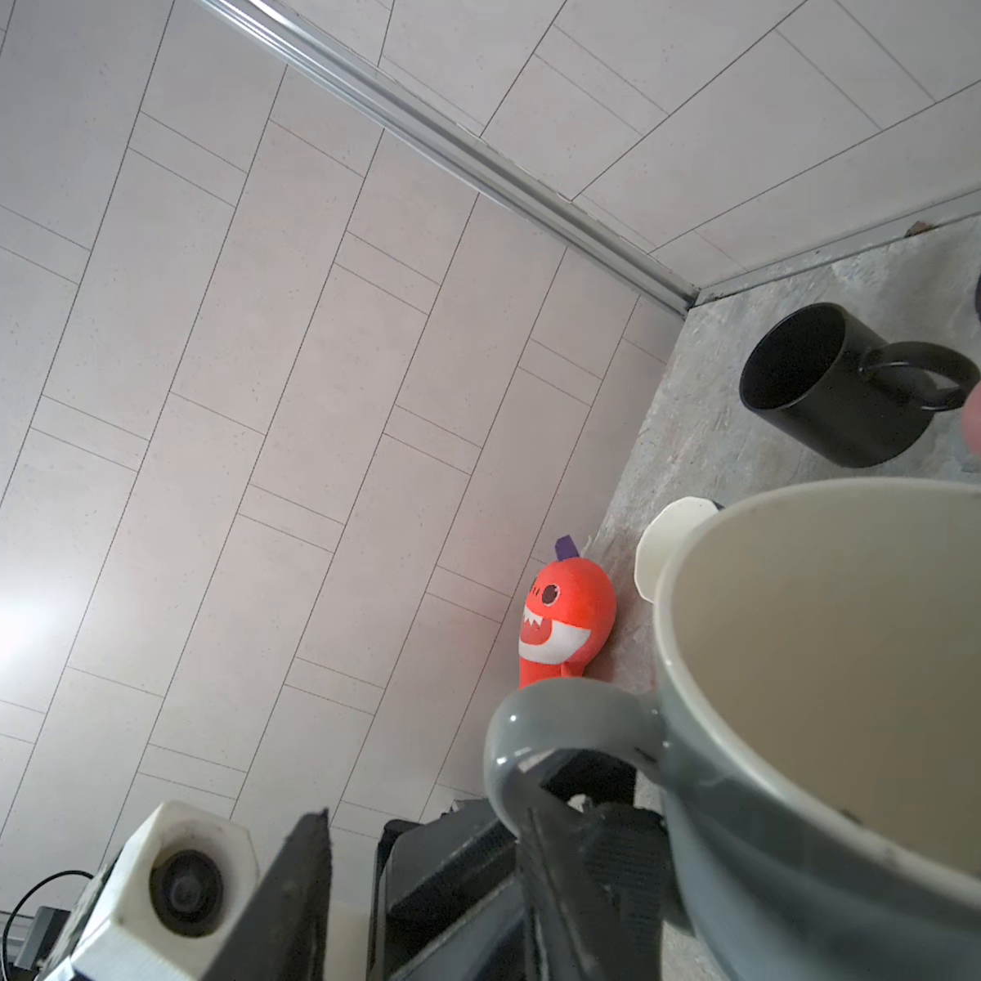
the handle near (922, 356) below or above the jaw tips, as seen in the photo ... above
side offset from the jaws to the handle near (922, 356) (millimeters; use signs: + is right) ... 305
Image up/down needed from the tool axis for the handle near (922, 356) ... up
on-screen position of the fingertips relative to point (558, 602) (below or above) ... below
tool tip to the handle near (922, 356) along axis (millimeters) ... 288
